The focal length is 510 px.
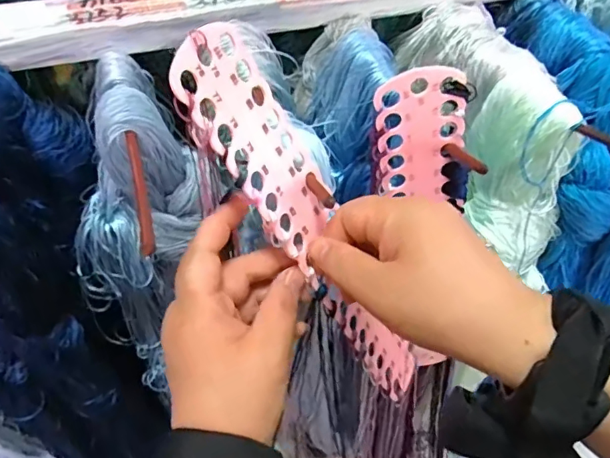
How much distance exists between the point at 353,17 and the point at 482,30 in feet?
0.372

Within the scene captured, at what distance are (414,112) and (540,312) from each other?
5.76 inches

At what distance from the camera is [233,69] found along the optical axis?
268 mm

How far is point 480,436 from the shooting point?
26.4 centimetres

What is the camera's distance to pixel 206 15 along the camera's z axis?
41.0 centimetres

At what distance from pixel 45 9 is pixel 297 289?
30.1 cm

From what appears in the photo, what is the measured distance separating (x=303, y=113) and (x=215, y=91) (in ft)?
0.699

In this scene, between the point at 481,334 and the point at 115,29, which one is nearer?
the point at 481,334

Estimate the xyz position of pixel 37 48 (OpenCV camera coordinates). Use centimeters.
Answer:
(-20.2, -13.6, 38.4)

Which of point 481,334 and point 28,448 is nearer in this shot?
point 481,334

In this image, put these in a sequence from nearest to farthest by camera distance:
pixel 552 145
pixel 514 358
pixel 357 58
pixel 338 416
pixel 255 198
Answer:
pixel 514 358, pixel 255 198, pixel 552 145, pixel 357 58, pixel 338 416

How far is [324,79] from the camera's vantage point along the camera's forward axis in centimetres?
45.2

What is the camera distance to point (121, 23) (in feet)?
1.281

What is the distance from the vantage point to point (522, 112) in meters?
0.396

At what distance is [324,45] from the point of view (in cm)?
45.1

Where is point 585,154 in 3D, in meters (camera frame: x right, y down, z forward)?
(0.236, -0.063, 0.428)

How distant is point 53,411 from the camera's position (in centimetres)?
38.6

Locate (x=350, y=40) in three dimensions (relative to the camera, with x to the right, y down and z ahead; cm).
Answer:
(3.9, -16.1, 43.5)

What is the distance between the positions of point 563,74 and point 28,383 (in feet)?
1.654

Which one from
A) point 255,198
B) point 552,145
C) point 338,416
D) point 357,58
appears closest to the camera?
point 255,198

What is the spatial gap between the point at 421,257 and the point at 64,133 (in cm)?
31.2

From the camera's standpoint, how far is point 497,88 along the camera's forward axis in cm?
41.5

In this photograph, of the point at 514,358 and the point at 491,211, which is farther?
the point at 491,211
